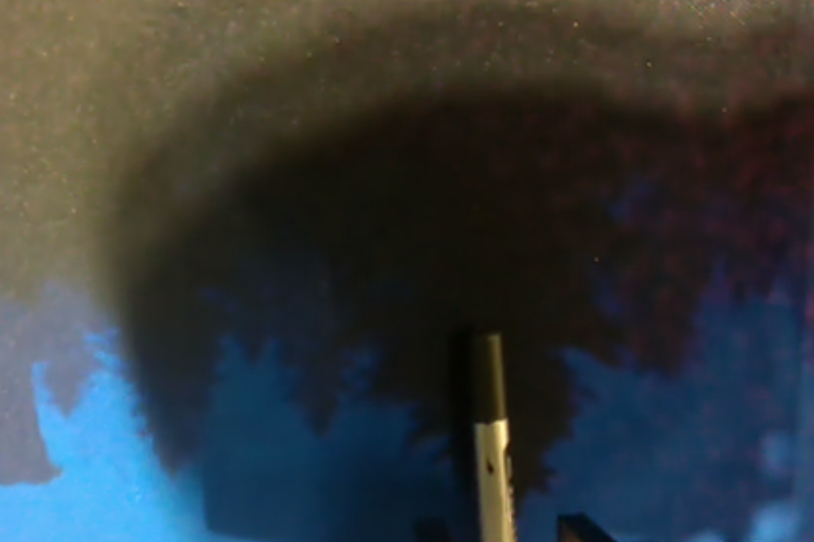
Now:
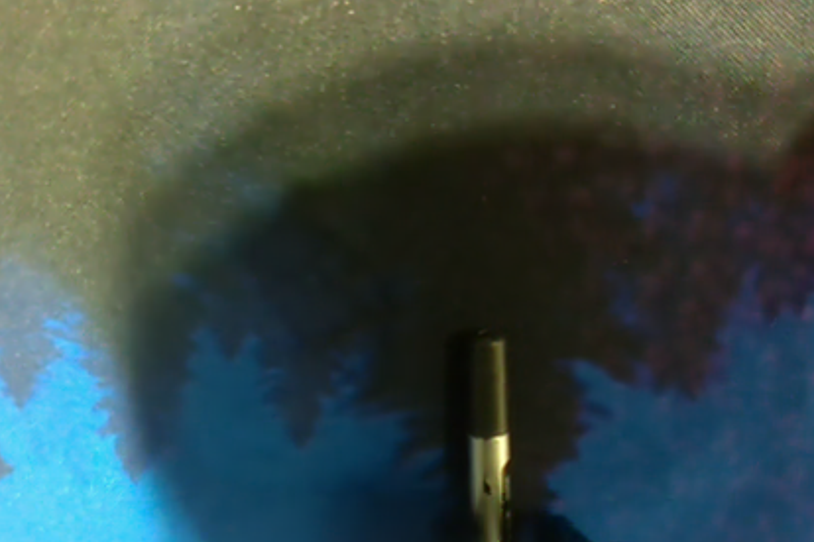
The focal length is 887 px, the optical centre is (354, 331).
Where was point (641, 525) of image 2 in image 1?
[632, 495]
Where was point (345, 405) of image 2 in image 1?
[358, 399]
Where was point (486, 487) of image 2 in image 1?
[489, 467]
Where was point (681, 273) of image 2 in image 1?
[656, 266]
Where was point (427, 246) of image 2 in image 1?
[426, 253]
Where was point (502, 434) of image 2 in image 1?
[502, 419]
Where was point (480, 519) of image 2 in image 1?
[484, 498]
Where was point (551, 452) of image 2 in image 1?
[547, 433]
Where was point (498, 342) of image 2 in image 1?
[495, 336]
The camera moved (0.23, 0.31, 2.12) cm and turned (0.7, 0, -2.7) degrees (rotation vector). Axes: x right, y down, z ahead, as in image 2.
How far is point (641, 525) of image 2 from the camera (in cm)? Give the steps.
Same point in image 1: (632, 495)
Lens distortion: small
Corrected for the turn = (632, 495) rotated by (-0.7, 0, 2.7) degrees = (624, 519)
Parallax in x = 624 - 641 = -17 px
Pixels from centre = 624 - 354 = 270 px
Depth = (focal length * move right - pixels from centre * move ahead) / parallax = (887 * 0.23 - 270 * 2.12) / (-17) = (204.01 - 572.4) / (-17) = -368.39 / (-17) = 21.7 cm
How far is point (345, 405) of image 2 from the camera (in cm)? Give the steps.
Same point in image 1: (358, 399)
Lens distortion: small
Corrected for the turn = (358, 399) rotated by (-0.7, 0, 2.7) degrees = (355, 410)
Parallax in x = 355 - 345 = 10 px
Pixels from centre = 355 - 354 = 1 px
Depth = (focal length * move right - pixels from centre * move ahead) / parallax = (887 * 0.23 - 1 * 2.12) / 10 = (204.01 - 2.12) / 10 = 201.89 / 10 = 20.2 cm
